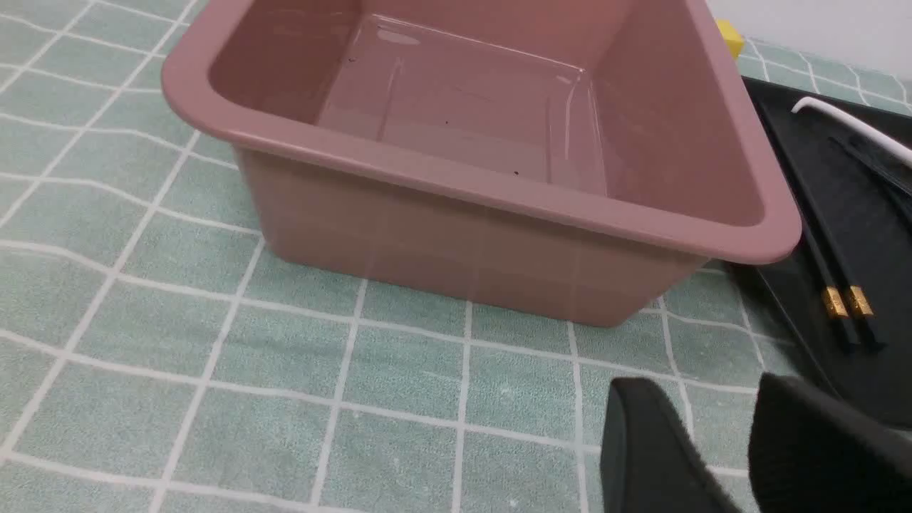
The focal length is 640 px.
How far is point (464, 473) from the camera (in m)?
0.23
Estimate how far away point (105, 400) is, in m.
0.21
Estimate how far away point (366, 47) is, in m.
0.40
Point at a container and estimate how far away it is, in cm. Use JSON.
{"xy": [457, 171], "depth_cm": 20.1}
